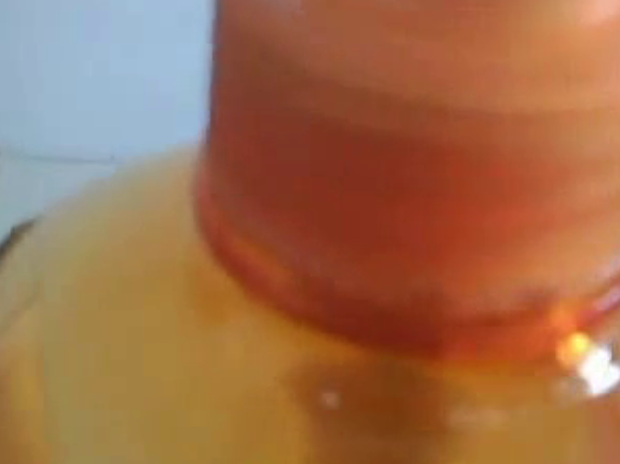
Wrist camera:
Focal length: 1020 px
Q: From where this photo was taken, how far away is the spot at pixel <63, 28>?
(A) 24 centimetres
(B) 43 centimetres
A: B
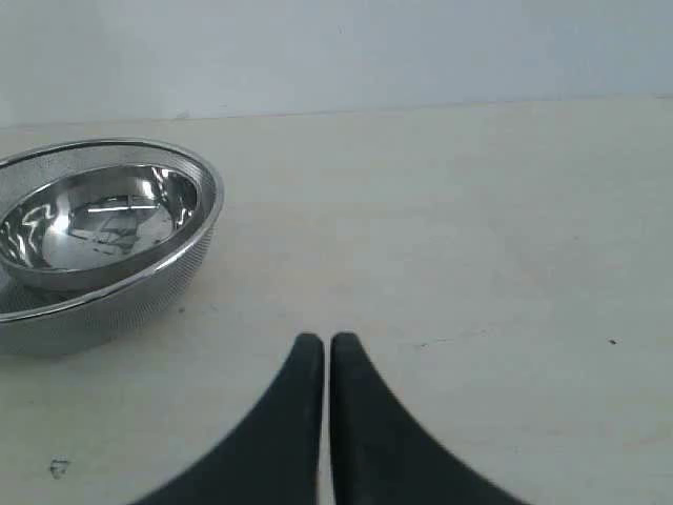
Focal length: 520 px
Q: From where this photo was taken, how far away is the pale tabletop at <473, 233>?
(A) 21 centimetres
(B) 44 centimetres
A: B
